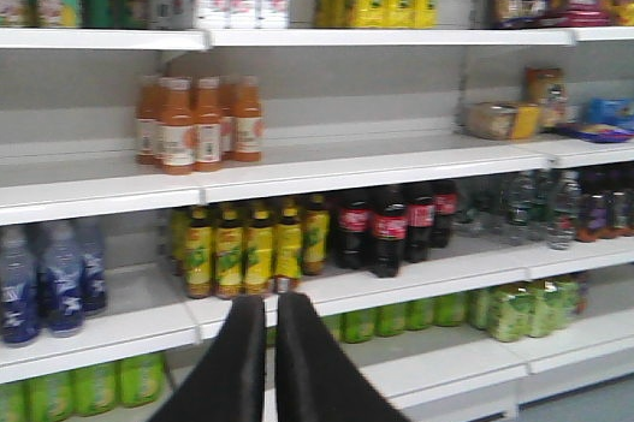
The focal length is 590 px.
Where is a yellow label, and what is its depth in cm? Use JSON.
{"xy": [290, 236], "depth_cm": 132.3}
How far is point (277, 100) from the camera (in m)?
1.47
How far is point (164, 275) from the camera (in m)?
1.42
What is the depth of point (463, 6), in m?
1.61
